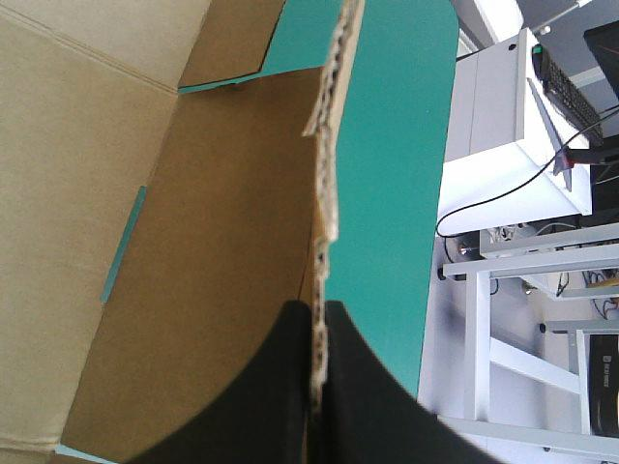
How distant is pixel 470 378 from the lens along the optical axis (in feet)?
3.920

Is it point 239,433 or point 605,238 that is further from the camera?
point 605,238

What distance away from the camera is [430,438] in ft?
0.216

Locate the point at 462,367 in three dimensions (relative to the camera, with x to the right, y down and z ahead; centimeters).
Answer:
(43.6, 44.7, 136.1)

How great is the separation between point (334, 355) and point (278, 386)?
15mm

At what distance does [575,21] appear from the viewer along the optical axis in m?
1.706

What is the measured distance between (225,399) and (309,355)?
2.3cm

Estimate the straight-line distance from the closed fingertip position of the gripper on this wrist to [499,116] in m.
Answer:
1.052

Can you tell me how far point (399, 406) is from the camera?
75 mm

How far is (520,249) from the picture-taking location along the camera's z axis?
133.0 centimetres

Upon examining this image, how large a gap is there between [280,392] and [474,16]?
141.4 centimetres

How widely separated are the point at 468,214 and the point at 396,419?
4.301ft

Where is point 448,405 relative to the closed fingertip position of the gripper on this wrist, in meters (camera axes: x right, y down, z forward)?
(0.372, 0.491, 1.162)

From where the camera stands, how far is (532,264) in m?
1.150

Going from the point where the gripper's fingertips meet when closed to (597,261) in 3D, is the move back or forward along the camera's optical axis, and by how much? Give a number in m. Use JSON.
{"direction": "forward", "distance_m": 0.933}

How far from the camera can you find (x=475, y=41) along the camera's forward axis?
4.452ft

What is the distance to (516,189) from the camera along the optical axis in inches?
45.05

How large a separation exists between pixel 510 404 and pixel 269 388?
5.210 ft

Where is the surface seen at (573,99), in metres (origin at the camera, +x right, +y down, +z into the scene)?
(0.634, -0.265, 1.155)

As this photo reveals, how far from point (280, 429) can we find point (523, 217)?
132.8cm

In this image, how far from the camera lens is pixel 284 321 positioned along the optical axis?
4.14 inches

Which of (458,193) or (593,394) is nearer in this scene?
(458,193)

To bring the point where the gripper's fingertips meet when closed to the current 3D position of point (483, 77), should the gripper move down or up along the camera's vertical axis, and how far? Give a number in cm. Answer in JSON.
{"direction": "up", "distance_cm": 34.5}

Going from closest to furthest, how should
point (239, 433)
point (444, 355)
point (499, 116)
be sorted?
1. point (239, 433)
2. point (499, 116)
3. point (444, 355)

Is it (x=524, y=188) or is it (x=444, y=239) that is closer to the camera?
(x=524, y=188)

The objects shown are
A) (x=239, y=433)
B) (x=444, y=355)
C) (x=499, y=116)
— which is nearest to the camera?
(x=239, y=433)

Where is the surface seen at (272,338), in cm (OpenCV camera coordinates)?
(-0.7, 2.6, 9.7)
